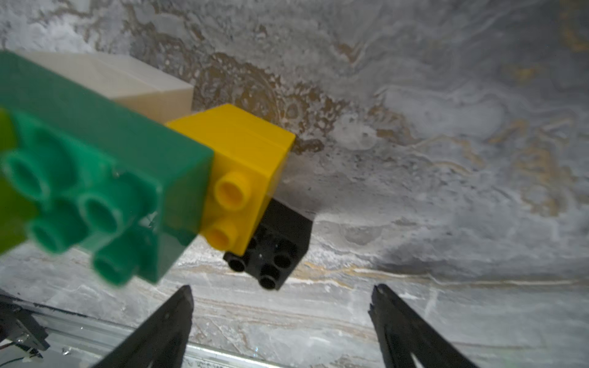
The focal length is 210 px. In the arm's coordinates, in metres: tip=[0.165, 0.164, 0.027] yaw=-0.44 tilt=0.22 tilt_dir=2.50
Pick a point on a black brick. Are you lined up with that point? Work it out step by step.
Black brick: at (274, 251)
Where the gripper would land: (288, 291)
Error right in the image ≈ -0.006 m
Error up in the image ≈ 0.022 m
Image right, in the arm's axes = (cos(yaw), sin(yaw)) = (cos(-0.44), sin(-0.44)) = (0.905, -0.426)
Image up, in the arm's axes = (-sin(yaw), cos(yaw)) = (0.426, 0.905)
Move = error right × image right + error up × image up = -0.006 × (0.905, -0.426) + 0.022 × (0.426, 0.905) = (0.004, 0.022) m
Goal = tip + move = (0.165, 0.164) + (0.004, 0.022) = (0.169, 0.186) m
Length of the move = √(0.004² + 0.022²) = 0.022 m
Lined up (within 0.02 m)? 0.022 ≥ 0.02, so no
